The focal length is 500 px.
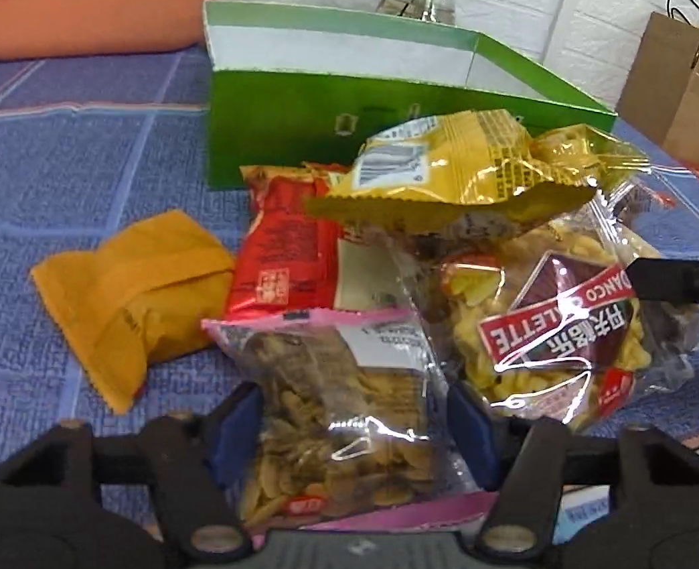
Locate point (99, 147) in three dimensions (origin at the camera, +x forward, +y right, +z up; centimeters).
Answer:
(28.8, -16.4, 8.8)

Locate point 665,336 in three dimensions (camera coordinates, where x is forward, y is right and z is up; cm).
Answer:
(19.3, 14.3, -2.5)

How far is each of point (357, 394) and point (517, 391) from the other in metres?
0.051

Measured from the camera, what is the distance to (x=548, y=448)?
0.281ft

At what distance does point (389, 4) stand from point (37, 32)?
0.437 m

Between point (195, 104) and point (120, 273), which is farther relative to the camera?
point (195, 104)

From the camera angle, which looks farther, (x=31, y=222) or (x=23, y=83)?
(x=23, y=83)

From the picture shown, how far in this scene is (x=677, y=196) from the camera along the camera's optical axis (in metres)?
0.414

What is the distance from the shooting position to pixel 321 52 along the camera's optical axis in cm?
42.8

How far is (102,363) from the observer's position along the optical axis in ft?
0.525

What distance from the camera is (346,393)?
5.42 inches

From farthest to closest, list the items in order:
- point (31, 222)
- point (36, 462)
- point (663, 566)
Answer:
point (31, 222) > point (36, 462) > point (663, 566)

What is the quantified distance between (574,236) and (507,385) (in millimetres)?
69

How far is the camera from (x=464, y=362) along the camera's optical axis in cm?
15.2

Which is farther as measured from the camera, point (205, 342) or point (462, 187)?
point (205, 342)

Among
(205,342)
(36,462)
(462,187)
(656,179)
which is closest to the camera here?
(36,462)

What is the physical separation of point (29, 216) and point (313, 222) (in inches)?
6.13

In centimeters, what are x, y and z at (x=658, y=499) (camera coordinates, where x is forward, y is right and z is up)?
(6.1, 4.7, -3.4)

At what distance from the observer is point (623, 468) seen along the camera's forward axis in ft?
0.246

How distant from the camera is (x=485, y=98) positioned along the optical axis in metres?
0.274

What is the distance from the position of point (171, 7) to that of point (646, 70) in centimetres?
83.9

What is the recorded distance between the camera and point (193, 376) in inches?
6.84

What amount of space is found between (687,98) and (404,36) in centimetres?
61.4
